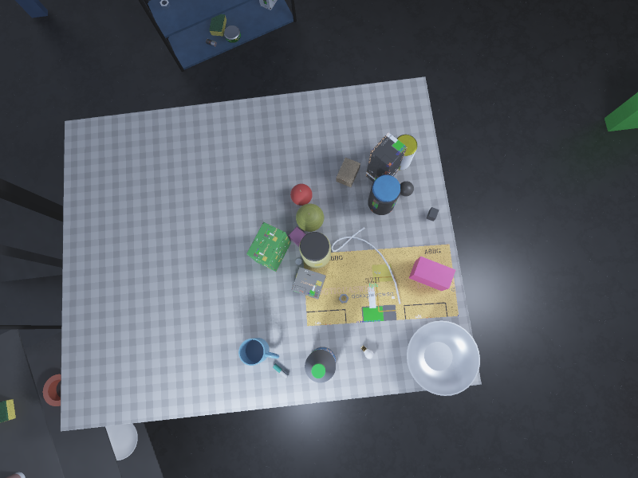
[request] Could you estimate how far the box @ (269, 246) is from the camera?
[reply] 113.1 cm
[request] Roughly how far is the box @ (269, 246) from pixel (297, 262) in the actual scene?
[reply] 16.2 cm
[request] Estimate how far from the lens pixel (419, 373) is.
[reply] 117.5 cm
